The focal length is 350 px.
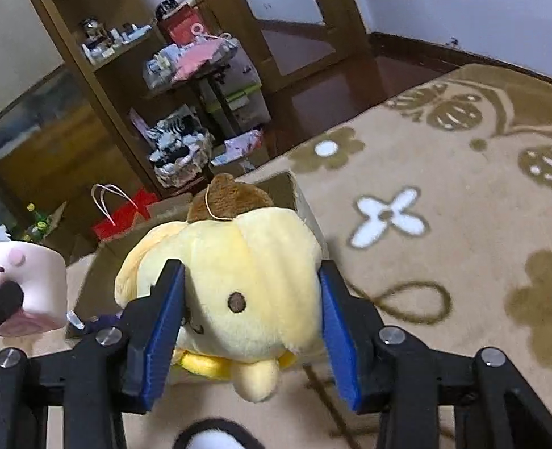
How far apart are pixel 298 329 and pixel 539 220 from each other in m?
0.310

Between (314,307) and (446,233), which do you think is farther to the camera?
(446,233)

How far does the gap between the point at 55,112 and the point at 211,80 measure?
0.729 meters

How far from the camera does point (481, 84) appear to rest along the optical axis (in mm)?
488

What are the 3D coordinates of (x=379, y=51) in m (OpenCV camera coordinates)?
(0.690, -1.096, 2.006)

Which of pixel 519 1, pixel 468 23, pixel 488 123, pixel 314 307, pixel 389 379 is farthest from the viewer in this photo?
pixel 468 23

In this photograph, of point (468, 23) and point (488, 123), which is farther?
point (468, 23)

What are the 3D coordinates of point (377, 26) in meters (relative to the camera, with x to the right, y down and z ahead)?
(0.674, -1.236, 1.915)

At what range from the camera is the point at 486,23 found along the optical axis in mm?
1098

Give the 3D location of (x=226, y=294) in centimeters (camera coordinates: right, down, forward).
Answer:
(-1.5, 2.2, 10.8)

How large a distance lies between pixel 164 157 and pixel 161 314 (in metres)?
1.378

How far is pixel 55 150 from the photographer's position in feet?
4.448

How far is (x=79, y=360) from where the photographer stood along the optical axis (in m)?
0.064

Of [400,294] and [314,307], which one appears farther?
[400,294]

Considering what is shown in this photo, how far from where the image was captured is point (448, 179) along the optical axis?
1.219 feet

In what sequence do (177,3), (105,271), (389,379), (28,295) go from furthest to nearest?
1. (177,3)
2. (105,271)
3. (28,295)
4. (389,379)

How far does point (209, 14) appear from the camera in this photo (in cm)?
164.5

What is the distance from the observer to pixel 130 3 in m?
1.252

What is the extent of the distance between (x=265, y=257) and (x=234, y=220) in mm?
20

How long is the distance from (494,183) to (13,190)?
184.2cm

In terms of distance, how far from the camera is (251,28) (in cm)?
177.1

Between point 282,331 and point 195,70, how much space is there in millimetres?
1197

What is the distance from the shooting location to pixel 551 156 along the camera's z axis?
321 mm
